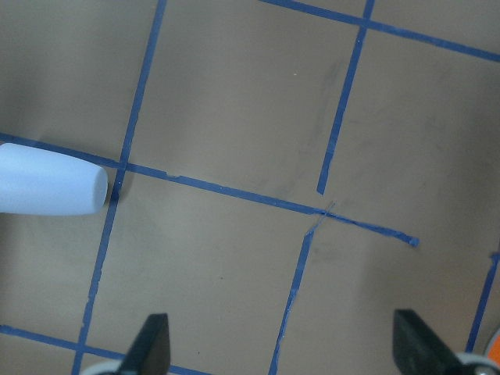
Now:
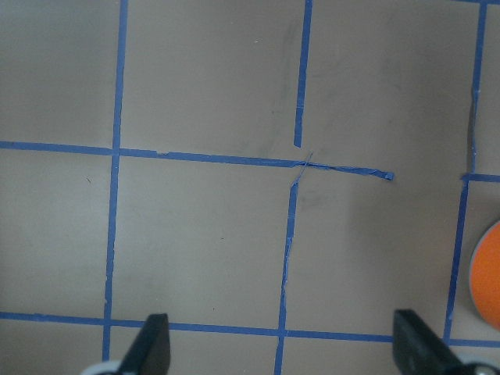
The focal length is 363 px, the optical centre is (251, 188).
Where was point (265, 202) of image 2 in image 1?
[274, 247]
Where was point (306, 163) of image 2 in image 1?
[326, 213]
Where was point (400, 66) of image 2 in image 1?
[445, 126]
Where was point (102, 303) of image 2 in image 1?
[79, 326]
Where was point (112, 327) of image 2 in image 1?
[84, 354]
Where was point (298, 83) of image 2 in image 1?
[332, 125]
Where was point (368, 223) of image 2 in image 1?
[382, 289]
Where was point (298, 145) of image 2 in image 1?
[321, 192]
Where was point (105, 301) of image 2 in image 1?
[82, 324]
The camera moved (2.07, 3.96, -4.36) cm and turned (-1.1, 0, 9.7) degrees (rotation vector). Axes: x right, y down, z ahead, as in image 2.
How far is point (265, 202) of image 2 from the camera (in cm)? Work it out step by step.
Match in image 1: (274, 247)
Lens distortion: small
Corrected for the turn = (274, 247) rotated by (1.1, 0, -9.7) degrees = (283, 235)
Parallax in y = 235 - 202 = 33 px
Pixels from centre = 235 - 188 = 47 px
Depth = (focal length * move down - pixels from centre * move ahead) / parallax = (363 * 3.96 - 47 * (-4.36)) / 33 = (1437.48 - (-204.92)) / 33 = 1642.4 / 33 = 49.8 cm
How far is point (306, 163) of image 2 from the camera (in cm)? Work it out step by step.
Match in image 1: (326, 213)
Lens distortion: small
Corrected for the turn = (326, 213) rotated by (1.1, 0, -9.7) degrees = (328, 193)
Parallax in y = 193 - 163 = 30 px
Pixels from centre = 193 - 188 = 5 px
Depth = (focal length * move down - pixels from centre * move ahead) / parallax = (363 * 3.96 - 5 * (-4.36)) / 30 = (1437.48 - (-21.8)) / 30 = 1459.28 / 30 = 48.6 cm
